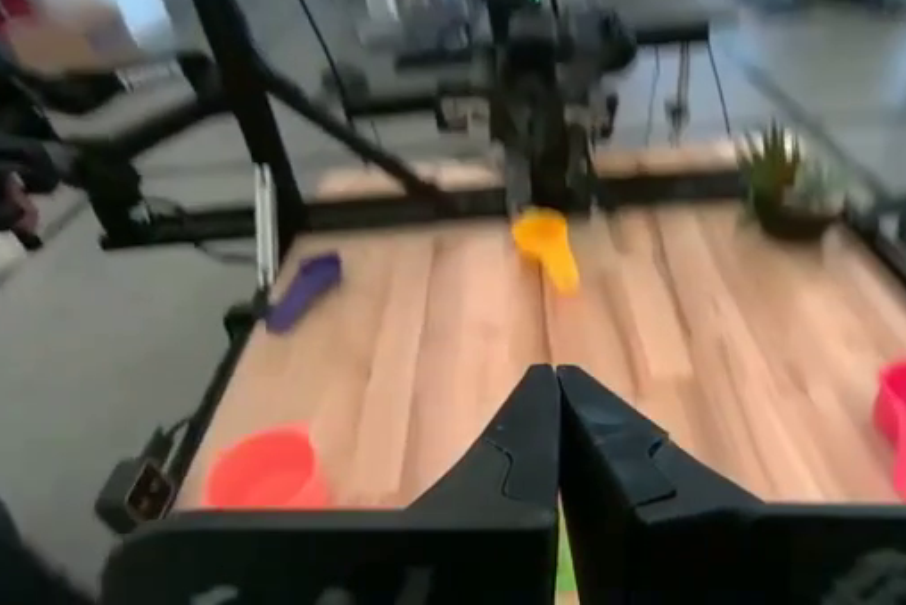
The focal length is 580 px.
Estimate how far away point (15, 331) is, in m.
1.969
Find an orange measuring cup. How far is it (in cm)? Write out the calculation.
Position in the image: (541, 223)
Endpoints: (527, 256), (570, 246)
Apparent span = √((570 - 527)² + (256 - 246)²) = 44 px
True span ≈ 5.3 cm
Depth = focal length · true span / apparent span = 580 · 5.3 / 44 = 69.9 cm
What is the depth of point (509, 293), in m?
0.676
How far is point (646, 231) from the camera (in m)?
0.754
